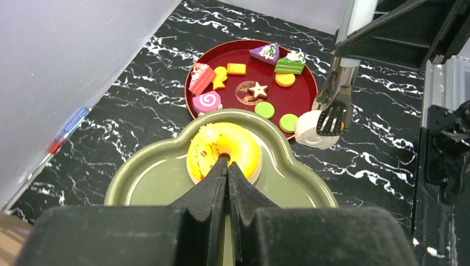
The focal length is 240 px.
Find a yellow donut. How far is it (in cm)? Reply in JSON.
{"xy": [241, 149], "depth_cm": 20.8}
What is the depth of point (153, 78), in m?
0.590
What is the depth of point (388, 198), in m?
0.462
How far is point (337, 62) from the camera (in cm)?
27.0
